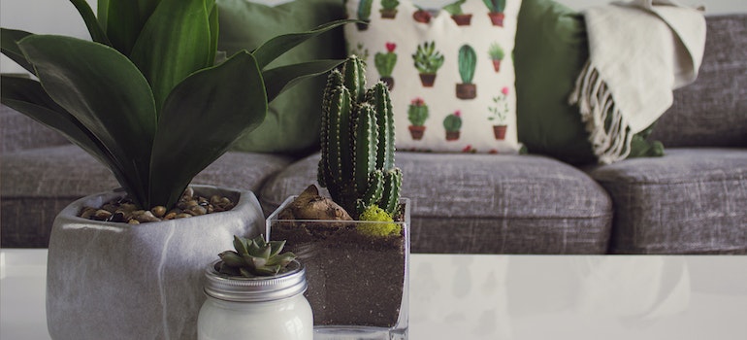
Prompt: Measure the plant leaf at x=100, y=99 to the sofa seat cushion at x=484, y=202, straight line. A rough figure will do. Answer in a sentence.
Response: The distance is about 104 cm.

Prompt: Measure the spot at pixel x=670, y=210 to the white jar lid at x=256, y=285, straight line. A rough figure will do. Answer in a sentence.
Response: The distance is about 117 cm.

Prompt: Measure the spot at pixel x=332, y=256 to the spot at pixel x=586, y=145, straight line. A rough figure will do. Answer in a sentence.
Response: The distance is about 133 cm.

